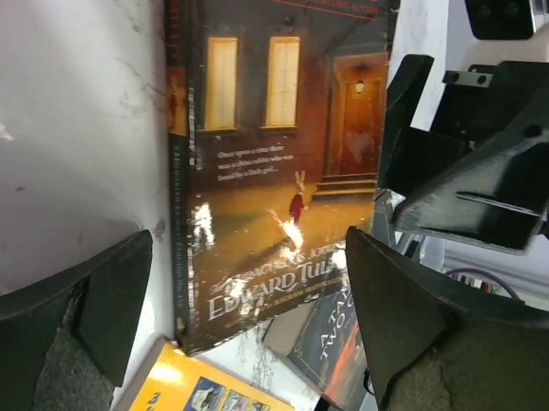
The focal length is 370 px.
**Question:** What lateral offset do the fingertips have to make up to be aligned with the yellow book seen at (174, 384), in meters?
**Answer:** 0.04 meters left, approximately.

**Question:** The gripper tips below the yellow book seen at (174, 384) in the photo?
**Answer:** No.

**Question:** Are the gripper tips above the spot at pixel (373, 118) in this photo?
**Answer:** No.

